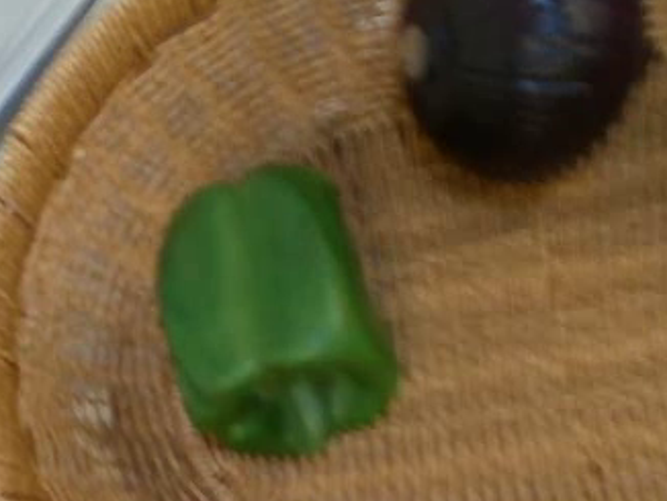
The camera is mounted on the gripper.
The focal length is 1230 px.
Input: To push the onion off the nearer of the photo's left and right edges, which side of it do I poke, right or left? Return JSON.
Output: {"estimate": "left"}
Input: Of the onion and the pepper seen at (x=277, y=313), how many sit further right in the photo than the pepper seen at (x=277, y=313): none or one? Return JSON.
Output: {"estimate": "one"}
